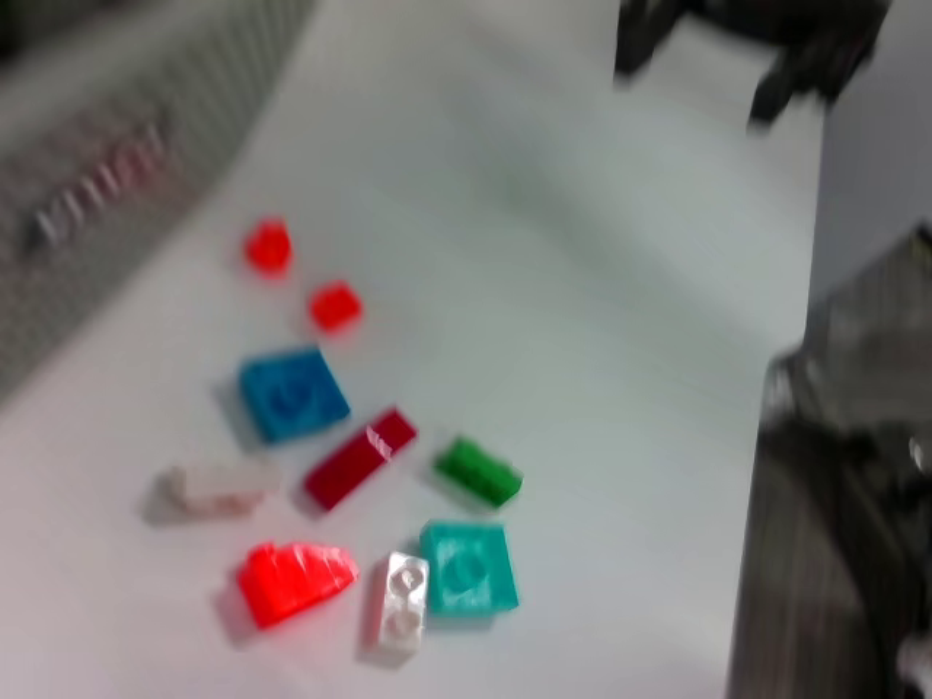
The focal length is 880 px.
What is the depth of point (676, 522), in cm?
39.7
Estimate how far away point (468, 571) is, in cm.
31.8
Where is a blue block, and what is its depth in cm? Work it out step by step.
Location: (293, 396)
Edge pixels: (251, 413), (329, 374)
Apparent span = √((329 − 251)² + (413 − 374)²) = 87 px
Real span ≈ 3.4 cm
Distance from the camera = focal length × real span / apparent span = 880 × 3.4 / 87 = 34.4 cm
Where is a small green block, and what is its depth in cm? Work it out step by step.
Location: (468, 465)
Edge pixels: (448, 451), (514, 493)
Apparent span = √((514 − 448)² + (493 − 451)²) = 78 px
Real span ≈ 3.1 cm
Distance from the camera = focal length × real span / apparent span = 880 × 3.1 / 78 = 35.0 cm
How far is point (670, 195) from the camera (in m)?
0.56
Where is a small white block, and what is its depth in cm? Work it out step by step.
Location: (235, 488)
Edge pixels: (173, 493), (280, 483)
Apparent span = √((280 − 173)² + (493 − 483)²) = 107 px
Real span ≈ 3.4 cm
Distance from the camera = focal length × real span / apparent span = 880 × 3.4 / 107 = 28.0 cm
